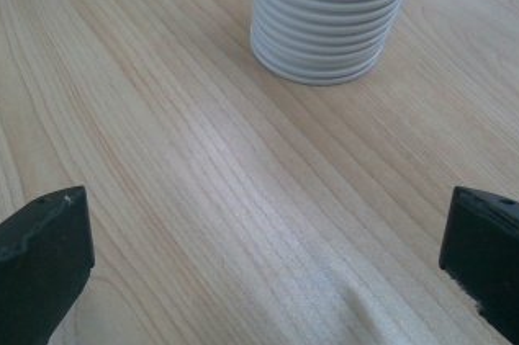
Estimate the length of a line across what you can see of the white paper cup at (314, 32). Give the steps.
Actual span: about 6.7 cm
Edge pixels: (251, 32), (387, 32)
Span in pixels = 387 - 251 = 136 px
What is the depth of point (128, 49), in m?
0.20
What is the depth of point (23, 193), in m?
0.15
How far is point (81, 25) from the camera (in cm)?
21.4
